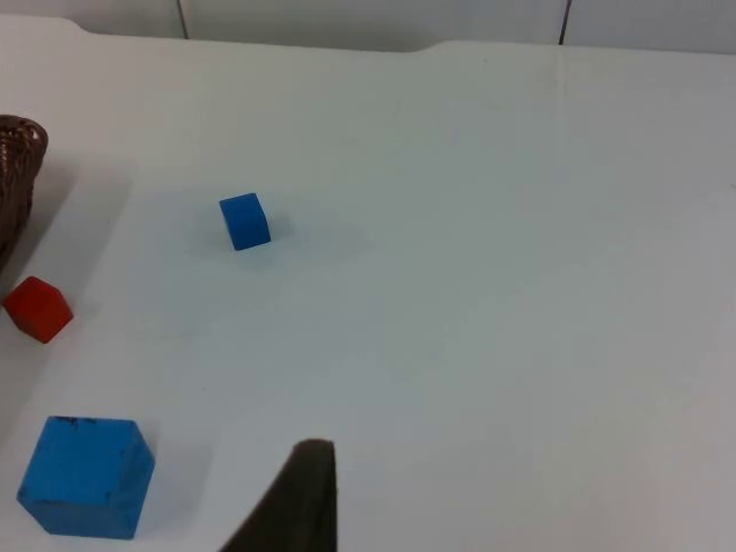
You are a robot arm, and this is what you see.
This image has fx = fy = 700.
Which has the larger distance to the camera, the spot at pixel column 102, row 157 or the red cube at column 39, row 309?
the spot at pixel column 102, row 157
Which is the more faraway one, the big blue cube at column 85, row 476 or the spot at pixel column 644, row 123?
the spot at pixel column 644, row 123
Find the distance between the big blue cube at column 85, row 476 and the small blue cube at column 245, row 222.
roughly 22 centimetres
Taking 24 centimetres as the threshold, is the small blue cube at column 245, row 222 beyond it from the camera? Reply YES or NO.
YES
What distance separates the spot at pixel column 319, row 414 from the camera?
roughly 44 centimetres
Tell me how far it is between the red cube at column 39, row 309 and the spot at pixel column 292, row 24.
roughly 43 centimetres
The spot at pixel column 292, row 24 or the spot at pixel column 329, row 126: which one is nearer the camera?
the spot at pixel column 329, row 126
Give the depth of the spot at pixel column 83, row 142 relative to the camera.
roughly 63 centimetres
